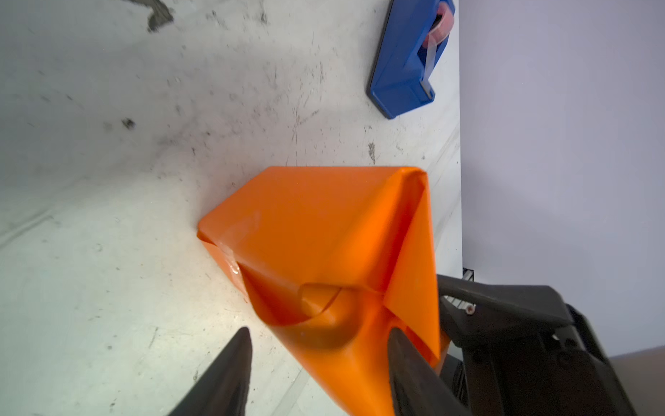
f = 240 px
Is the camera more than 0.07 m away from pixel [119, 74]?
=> Yes.
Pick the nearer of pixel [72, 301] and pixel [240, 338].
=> Pixel [240, 338].
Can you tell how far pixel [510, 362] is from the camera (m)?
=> About 0.154 m.
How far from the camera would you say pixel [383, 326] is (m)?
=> About 0.106 m.
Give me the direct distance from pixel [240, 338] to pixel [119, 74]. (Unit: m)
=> About 0.163 m.
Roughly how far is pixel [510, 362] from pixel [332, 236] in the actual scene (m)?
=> About 0.140 m.
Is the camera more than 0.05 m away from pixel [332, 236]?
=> Yes.
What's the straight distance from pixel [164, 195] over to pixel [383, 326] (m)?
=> About 0.158 m.
